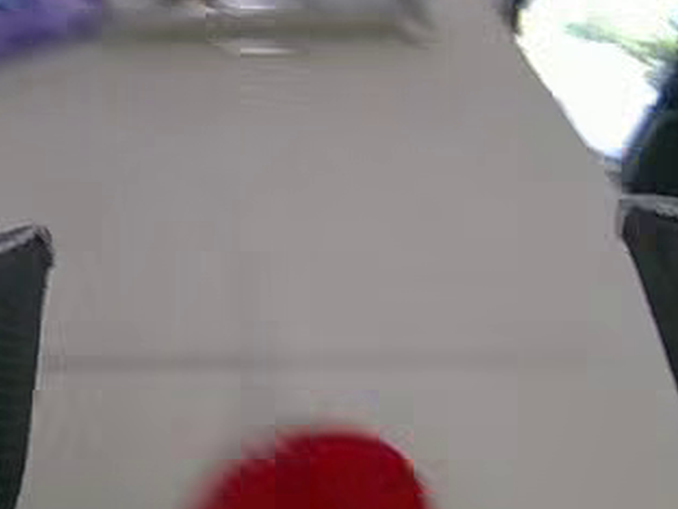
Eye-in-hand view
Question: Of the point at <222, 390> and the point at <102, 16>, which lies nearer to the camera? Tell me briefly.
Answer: The nearer one is the point at <222, 390>.

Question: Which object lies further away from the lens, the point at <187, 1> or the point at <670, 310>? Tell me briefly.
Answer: That would be the point at <187, 1>.

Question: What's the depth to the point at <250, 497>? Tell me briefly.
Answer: About 9.5 inches from the camera.

